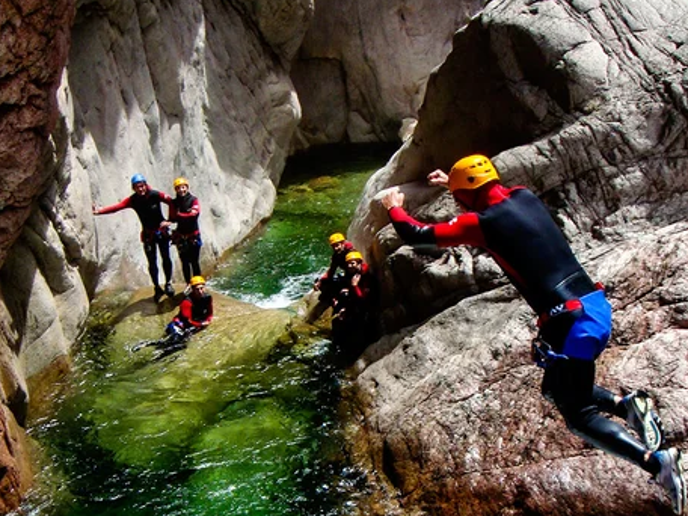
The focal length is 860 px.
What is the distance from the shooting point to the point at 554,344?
552 cm

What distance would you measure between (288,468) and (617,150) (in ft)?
15.7

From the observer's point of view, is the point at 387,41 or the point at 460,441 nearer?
the point at 460,441

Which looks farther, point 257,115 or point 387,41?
point 387,41

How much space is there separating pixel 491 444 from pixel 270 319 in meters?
5.09

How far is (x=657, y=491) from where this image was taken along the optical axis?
6561mm

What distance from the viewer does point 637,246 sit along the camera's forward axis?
8360mm

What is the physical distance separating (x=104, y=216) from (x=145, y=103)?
260cm

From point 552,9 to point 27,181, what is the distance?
593 cm

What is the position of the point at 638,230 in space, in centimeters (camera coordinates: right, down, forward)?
(306, -29, 877)

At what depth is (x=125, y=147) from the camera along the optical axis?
45.9 ft

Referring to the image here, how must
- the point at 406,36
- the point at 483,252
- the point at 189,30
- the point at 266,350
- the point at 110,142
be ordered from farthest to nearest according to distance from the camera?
the point at 406,36, the point at 189,30, the point at 110,142, the point at 266,350, the point at 483,252

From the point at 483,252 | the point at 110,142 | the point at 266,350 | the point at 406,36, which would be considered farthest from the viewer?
the point at 406,36

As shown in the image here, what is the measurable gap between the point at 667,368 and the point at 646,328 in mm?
524

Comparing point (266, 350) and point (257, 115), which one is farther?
point (257, 115)

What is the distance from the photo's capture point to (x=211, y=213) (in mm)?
16380

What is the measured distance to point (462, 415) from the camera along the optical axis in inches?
319

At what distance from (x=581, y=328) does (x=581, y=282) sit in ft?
1.04

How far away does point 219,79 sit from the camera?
710 inches

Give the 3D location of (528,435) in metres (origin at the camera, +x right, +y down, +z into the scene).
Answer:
(1.64, 1.57, 7.56)

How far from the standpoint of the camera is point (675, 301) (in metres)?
7.49

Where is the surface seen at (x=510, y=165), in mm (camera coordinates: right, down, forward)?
(1816, -1011, 9281)

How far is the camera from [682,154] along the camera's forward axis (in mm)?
8747
